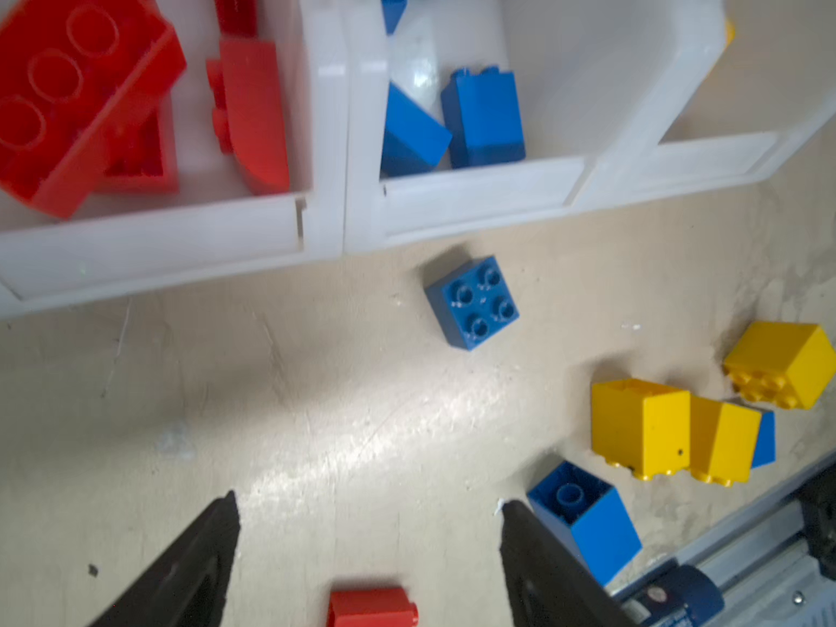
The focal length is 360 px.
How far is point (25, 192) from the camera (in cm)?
10.1
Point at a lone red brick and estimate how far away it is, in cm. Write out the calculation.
Location: (370, 616)
Opposite edges: (327, 617), (419, 617)
Span in pixels = 419 - 327 = 92 px
Actual span ≈ 4.4 cm
Distance = focal length * actual span / span in pixels = 360 * 4.4 / 92 = 17.2 cm
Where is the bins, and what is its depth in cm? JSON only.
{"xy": [137, 253], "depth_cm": 11.5}
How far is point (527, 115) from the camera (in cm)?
18.4
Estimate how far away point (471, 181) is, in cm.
14.0
